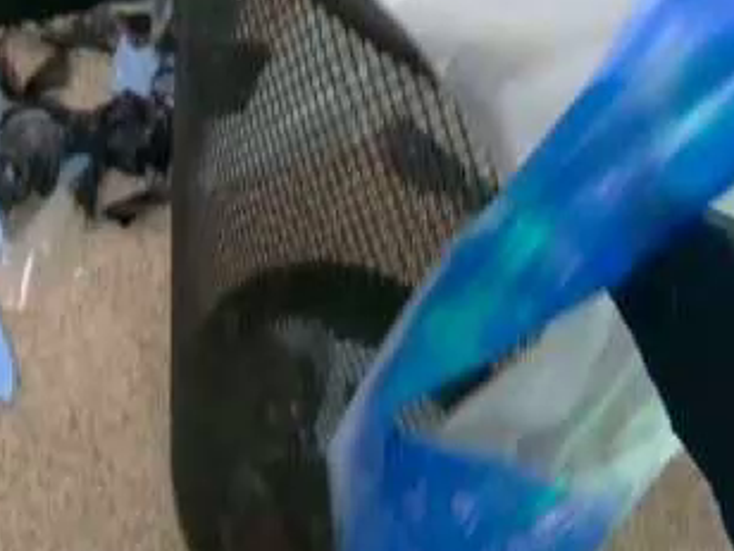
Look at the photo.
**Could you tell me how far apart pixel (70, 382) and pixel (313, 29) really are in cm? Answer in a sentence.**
The vector from pixel (70, 382) to pixel (313, 29) has a length of 28.7 cm.

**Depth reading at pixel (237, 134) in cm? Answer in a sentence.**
Looking through the camera, pixel (237, 134) is about 21.1 cm away.

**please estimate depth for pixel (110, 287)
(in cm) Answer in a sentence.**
Measured from the camera, pixel (110, 287) is 44.4 cm away.

